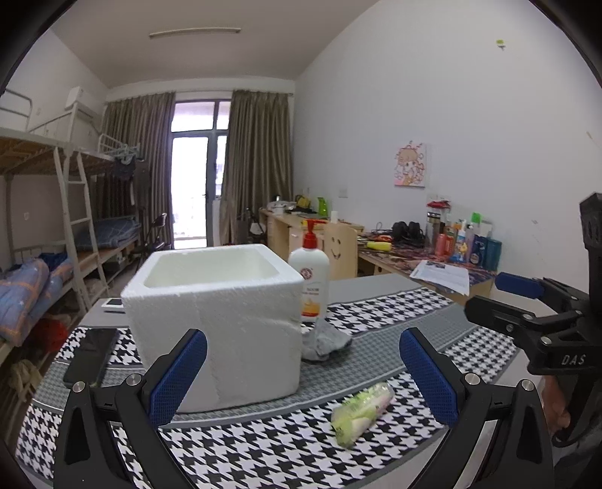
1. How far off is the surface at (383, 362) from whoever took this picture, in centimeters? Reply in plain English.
In camera coordinates, the surface at (383, 362) has a depth of 32.4 cm.
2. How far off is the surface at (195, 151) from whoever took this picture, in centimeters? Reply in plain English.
In camera coordinates, the surface at (195, 151) has a depth of 312.2 cm.
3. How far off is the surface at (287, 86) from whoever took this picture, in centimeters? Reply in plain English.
In camera coordinates, the surface at (287, 86) has a depth of 313.8 cm.
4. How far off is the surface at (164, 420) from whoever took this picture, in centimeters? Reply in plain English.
In camera coordinates, the surface at (164, 420) has a depth of 5.9 cm.
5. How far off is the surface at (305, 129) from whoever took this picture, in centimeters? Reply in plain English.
In camera coordinates, the surface at (305, 129) has a depth of 294.5 cm.
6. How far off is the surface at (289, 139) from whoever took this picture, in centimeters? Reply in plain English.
In camera coordinates, the surface at (289, 139) has a depth of 340.9 cm.
